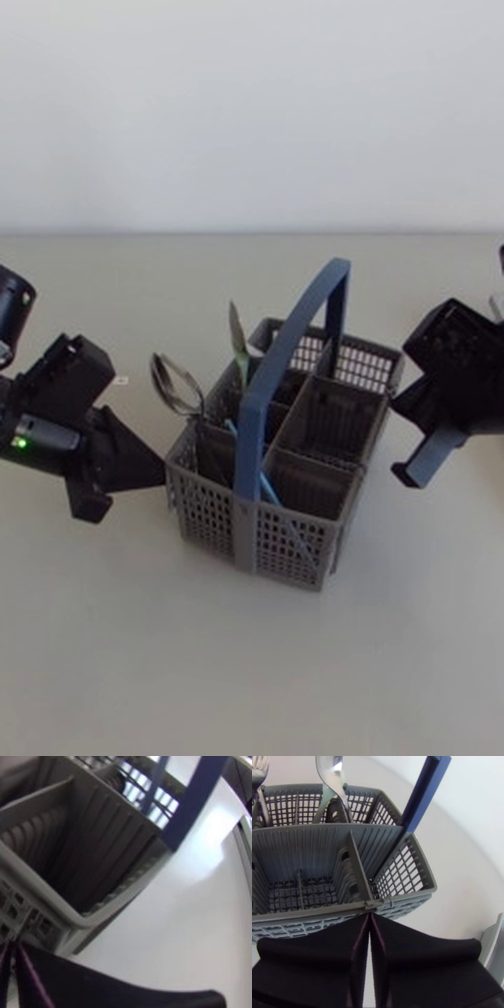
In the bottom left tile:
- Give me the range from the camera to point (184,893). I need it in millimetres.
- Point (184,893) sits about 326 mm away.
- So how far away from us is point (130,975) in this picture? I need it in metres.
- The camera is 0.227 m from point (130,975).
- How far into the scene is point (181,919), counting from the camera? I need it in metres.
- Close to 0.298 m.
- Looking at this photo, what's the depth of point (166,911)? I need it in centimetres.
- Somewhere near 29.2 cm.
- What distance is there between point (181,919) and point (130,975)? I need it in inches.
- Estimated: 3.8 in.
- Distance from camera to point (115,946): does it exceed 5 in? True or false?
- True
